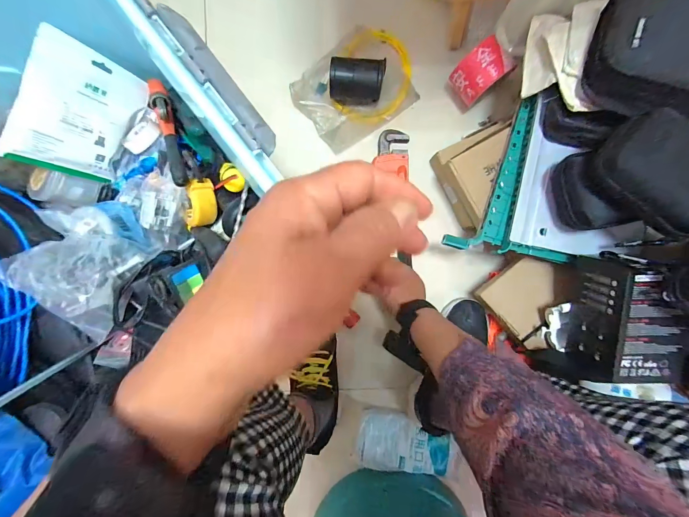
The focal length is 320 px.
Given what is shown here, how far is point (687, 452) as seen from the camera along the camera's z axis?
8.45 inches

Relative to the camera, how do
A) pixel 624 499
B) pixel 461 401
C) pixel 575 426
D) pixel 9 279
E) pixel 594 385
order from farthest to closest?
pixel 594 385
pixel 9 279
pixel 461 401
pixel 575 426
pixel 624 499

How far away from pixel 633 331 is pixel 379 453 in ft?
1.428

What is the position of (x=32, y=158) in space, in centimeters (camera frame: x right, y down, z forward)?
(-39.6, -12.7, 40.3)

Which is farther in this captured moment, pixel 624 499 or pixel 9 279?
pixel 9 279

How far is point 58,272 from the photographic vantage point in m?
0.369

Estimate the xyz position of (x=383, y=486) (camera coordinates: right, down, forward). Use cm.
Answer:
(7.1, 41.1, 57.3)

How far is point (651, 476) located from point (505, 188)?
373mm

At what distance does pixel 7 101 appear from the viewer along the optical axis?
1.242 feet

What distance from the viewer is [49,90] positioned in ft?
1.248

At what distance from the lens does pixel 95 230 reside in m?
0.453

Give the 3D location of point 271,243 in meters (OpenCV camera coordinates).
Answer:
(-0.027, -0.006, 0.117)

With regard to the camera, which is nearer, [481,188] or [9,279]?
[9,279]

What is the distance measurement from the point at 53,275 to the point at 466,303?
0.595m

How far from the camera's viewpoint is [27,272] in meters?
0.376

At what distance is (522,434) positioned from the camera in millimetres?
246

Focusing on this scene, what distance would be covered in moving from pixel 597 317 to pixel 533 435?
0.253 meters

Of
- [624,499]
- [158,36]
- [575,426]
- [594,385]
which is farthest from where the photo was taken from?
[594,385]

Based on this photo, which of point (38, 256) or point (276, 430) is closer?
point (276, 430)

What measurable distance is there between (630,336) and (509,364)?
20.2cm

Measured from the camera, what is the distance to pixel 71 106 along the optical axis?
40.3 centimetres

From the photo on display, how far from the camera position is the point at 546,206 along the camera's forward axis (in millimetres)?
450

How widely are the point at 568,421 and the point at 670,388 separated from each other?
1.054 ft
